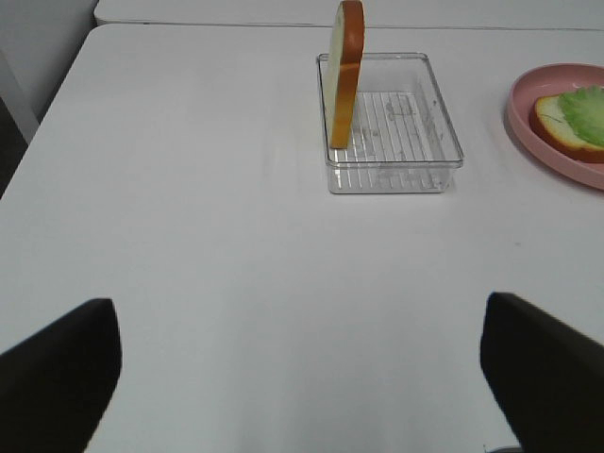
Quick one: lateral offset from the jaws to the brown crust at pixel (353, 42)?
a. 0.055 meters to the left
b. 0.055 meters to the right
b.
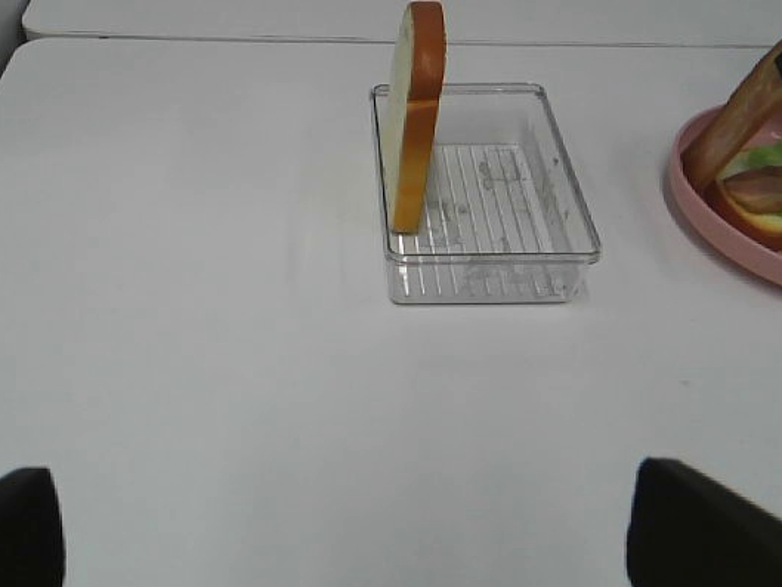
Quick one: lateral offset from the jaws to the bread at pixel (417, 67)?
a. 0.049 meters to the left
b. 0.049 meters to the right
b.
